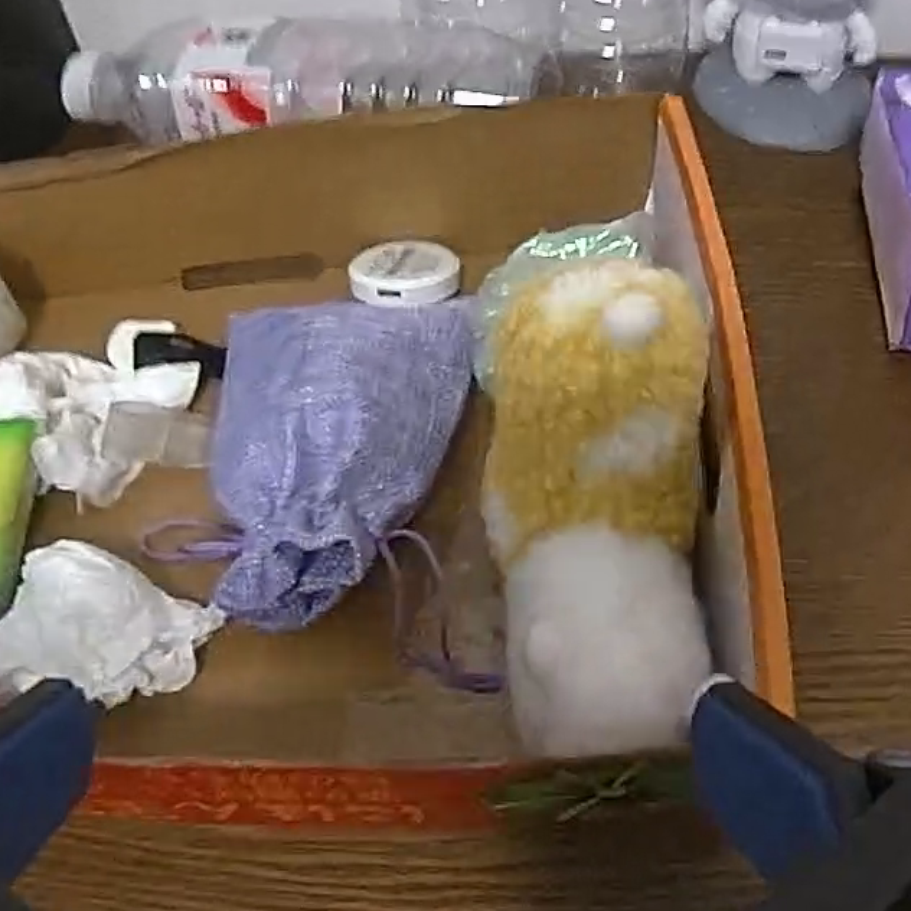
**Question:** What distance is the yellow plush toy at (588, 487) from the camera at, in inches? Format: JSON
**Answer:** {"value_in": 10.3}

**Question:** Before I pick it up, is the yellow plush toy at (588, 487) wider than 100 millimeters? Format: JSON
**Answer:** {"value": false}

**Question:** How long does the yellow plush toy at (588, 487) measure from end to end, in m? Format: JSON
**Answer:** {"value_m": 0.116}

